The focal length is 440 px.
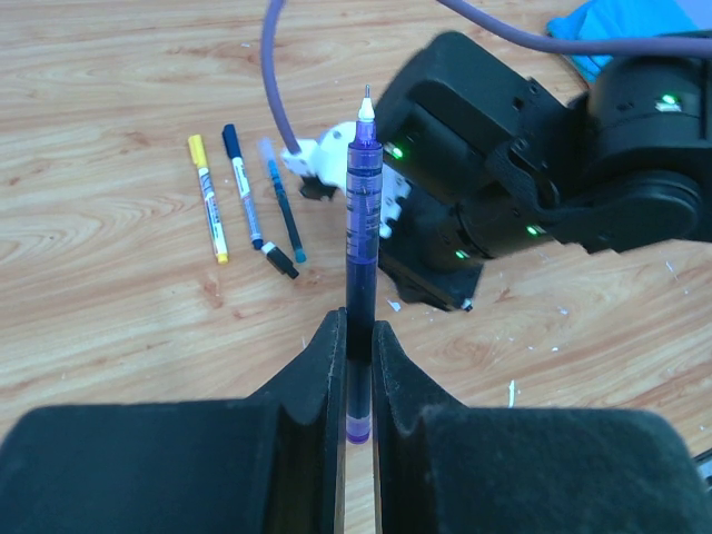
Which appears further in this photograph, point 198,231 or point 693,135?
point 198,231

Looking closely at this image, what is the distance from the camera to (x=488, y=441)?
0.033m

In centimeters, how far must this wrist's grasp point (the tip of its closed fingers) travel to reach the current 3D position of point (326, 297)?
26.0

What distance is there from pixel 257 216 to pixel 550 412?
1.352ft

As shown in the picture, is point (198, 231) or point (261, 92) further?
point (261, 92)

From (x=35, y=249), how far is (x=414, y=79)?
36.7 cm

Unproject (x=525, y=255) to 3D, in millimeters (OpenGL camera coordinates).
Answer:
(174, 17, -464)

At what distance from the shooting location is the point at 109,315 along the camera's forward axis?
1.203ft

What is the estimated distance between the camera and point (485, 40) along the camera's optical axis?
1.895 ft

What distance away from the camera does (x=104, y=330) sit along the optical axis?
0.361 metres

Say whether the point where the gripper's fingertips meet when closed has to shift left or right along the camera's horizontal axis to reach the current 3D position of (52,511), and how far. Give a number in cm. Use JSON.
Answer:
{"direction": "left", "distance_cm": 2.1}

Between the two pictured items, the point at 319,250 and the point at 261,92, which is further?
the point at 261,92

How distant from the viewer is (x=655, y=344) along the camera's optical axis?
0.452 m

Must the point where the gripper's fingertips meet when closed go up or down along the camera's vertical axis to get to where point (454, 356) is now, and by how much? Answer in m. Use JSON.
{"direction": "down", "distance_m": 0.062}

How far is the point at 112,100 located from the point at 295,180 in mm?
207

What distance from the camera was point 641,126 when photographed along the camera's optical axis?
0.165 metres

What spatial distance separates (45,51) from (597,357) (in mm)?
653

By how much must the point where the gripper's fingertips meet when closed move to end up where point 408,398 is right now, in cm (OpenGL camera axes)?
(0.9, -0.5, 7.0)

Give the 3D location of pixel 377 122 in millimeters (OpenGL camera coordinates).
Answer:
(7, 71, -207)

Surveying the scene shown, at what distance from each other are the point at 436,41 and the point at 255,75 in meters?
0.356

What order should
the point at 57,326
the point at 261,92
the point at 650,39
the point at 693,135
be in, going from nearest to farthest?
1. the point at 693,135
2. the point at 650,39
3. the point at 57,326
4. the point at 261,92

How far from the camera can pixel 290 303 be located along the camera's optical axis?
399mm

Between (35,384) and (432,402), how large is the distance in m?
0.381

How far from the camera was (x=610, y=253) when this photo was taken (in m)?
0.485

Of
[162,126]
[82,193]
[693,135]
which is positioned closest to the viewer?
[693,135]

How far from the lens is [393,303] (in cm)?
41.7

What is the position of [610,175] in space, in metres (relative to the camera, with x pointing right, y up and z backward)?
(0.101, 0.039, -0.176)
